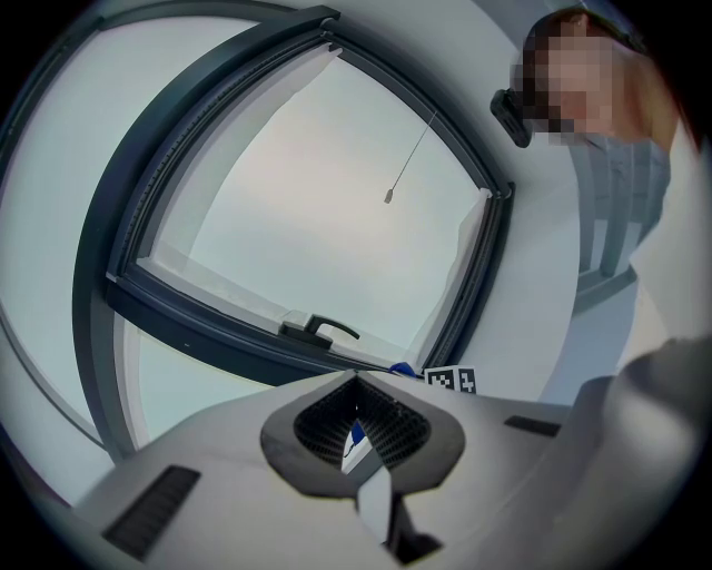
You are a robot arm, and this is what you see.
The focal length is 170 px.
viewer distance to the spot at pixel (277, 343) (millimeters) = 290
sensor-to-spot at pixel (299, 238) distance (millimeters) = 333
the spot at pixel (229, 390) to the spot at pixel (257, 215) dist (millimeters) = 392
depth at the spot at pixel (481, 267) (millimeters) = 470
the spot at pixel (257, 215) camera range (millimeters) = 293
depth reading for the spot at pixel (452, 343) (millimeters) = 458
